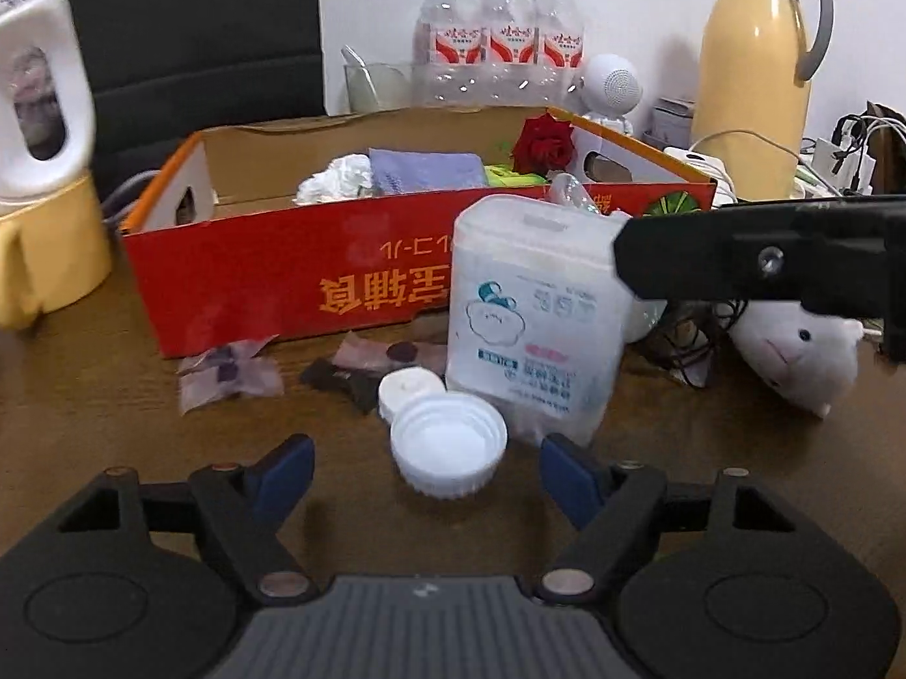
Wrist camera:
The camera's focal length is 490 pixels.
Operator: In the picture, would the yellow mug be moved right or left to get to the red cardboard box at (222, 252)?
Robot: Right
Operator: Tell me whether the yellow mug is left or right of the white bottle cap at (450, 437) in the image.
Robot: Left
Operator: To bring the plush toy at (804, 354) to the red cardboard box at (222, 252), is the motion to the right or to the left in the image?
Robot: Left
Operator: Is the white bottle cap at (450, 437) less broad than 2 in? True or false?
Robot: True
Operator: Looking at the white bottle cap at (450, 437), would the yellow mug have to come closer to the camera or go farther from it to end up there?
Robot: Closer
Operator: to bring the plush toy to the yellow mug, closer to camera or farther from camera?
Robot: Farther
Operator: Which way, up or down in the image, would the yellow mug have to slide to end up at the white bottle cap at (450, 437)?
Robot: Down
